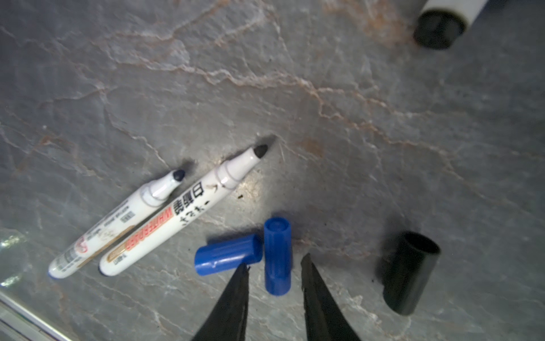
What is the direct line distance between the black-tipped marker @ (165, 218) and the blue pen cap @ (277, 266)? Use a full sentence. -> Measured point to point, the black-tipped marker @ (165, 218) and the blue pen cap @ (277, 266) are 5.9 centimetres apart.
From where this photo was taken, how far away is the black cap @ (409, 271)? Use a full sentence. -> The distance between the camera and the black cap @ (409, 271) comes out to 8.1 centimetres.
depth of the blue pen cap @ (277, 266)
Use a full sentence. -> The camera sees the blue pen cap @ (277, 266) at a depth of 9.0 centimetres.
